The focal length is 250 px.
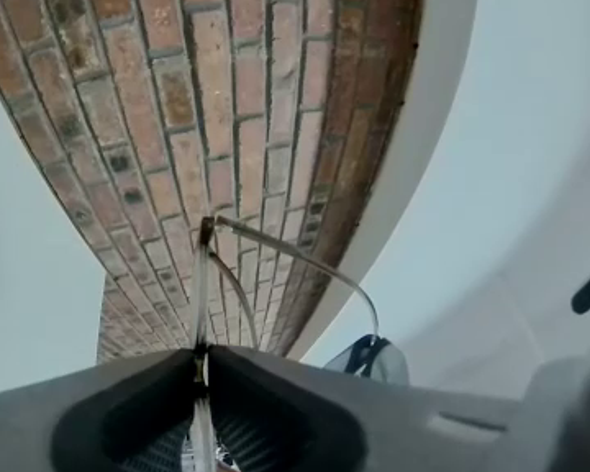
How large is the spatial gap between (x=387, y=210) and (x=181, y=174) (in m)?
0.451

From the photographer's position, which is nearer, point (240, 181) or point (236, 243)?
point (240, 181)

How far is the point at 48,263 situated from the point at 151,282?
34.4 cm

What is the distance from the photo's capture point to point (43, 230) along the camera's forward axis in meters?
0.267

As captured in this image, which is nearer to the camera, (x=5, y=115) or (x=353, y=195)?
(x=5, y=115)

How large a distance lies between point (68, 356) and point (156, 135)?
1.404 feet

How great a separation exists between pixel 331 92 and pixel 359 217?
388 mm

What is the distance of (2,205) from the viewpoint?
0.178 metres

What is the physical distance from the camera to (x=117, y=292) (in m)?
0.578

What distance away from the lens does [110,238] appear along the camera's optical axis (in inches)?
17.08

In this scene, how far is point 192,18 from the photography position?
0.805ft

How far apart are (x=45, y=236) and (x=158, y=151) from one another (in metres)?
0.251

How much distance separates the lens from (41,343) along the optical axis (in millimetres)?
228

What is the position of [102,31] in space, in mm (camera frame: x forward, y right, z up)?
(195, -221, 272)

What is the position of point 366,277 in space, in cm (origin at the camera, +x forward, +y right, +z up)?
(71.7, 20.0, -11.4)

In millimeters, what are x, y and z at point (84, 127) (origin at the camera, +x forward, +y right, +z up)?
(262, -304, 172)

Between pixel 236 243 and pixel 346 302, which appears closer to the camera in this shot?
pixel 236 243

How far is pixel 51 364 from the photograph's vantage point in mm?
240

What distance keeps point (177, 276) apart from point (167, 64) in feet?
1.745

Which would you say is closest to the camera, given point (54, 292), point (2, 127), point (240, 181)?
point (2, 127)

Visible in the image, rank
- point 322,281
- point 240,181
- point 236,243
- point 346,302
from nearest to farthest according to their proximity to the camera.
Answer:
point 240,181
point 236,243
point 346,302
point 322,281

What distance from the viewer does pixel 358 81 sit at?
43.1cm

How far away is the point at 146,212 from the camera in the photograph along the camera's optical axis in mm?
432
